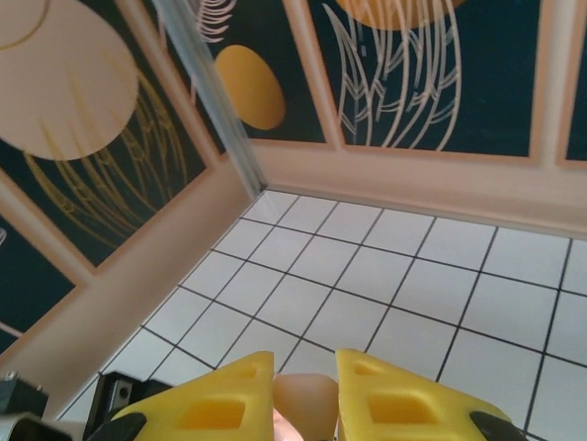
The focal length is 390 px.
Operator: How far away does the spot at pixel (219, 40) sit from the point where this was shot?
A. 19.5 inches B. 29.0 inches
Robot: B
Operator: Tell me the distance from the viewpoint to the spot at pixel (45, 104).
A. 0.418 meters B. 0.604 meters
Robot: B
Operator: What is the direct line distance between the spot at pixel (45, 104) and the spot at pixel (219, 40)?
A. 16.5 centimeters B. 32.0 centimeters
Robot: B
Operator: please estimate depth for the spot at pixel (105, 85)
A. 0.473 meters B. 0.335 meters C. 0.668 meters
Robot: C
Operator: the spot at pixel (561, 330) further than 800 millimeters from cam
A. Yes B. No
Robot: B
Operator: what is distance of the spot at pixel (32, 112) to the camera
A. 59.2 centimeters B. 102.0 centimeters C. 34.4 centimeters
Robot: A
